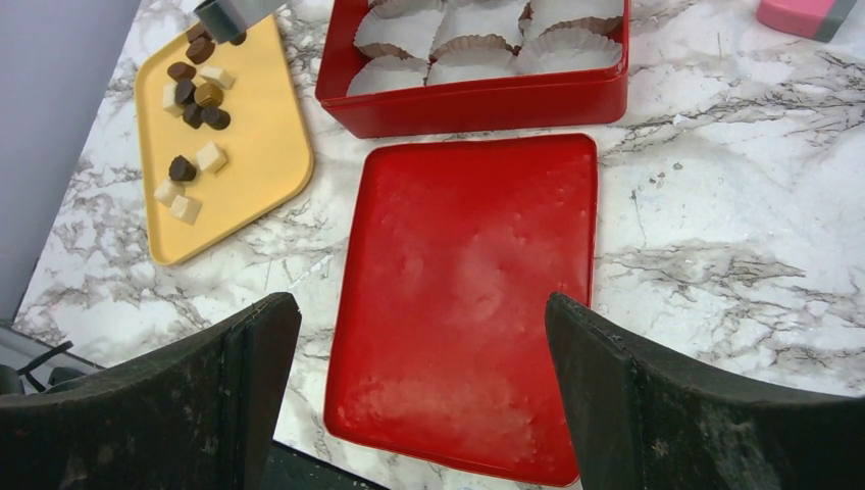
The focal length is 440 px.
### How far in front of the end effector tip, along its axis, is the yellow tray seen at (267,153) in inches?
11.6in

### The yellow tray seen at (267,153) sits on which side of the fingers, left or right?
left

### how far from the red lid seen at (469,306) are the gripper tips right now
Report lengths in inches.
7.8in

